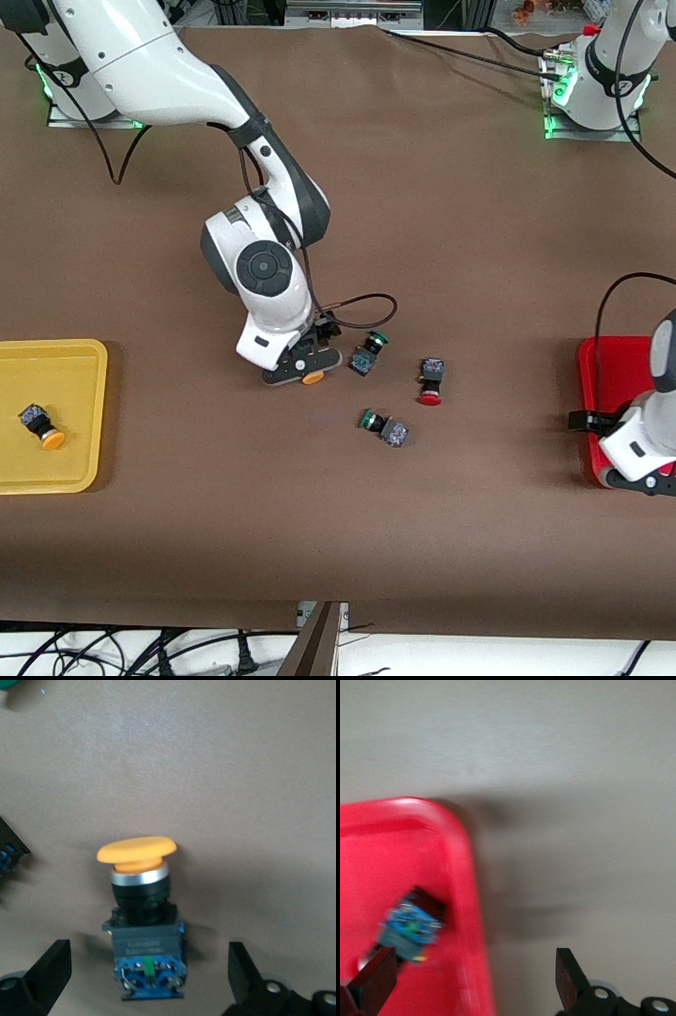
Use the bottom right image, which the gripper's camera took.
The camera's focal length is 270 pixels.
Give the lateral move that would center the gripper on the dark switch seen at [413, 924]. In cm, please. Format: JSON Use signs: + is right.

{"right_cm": -4.6}

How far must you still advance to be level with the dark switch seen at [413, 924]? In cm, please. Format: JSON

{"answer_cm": 2.5}

